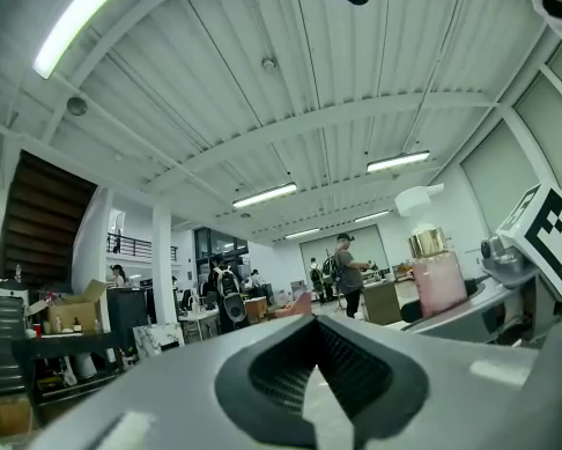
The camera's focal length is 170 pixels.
**Question:** the surface at x=429, y=172 further from lens than the surface at x=285, y=133
Reply YES or NO.
**Answer:** YES

**Question:** From the camera's viewpoint, is the surface at x=390, y=309 closer in than the surface at x=202, y=316? Reply YES or NO.
**Answer:** YES

**Question:** Could you check if the surface at x=313, y=109 is closer to the camera than 3 feet? Reply YES or NO.
**Answer:** NO

**Question:** How far would I have to move to get from the surface at x=390, y=309 to the surface at x=429, y=172 in a straight line in feet? Round it. Spell it out.
**Answer:** eleven feet

**Question:** Please report the distance between the lens and the surface at x=323, y=102. In feet, please. Round it. Spell it out.
**Answer:** five feet

**Question:** Work out how far the surface at x=268, y=237 is from the camera's viewpoint. In feet, please. Round it. Spell it out.
**Answer:** fifteen feet

**Question:** Estimate the true distance between the surface at x=313, y=109 and the surface at x=202, y=316. In feet, please. Round it. Spell it out.
**Answer:** eleven feet

**Question:** Any idea how far the surface at x=285, y=133 is from the surface at x=268, y=237 in feet? Round it. Spell it out.
**Answer:** ten feet

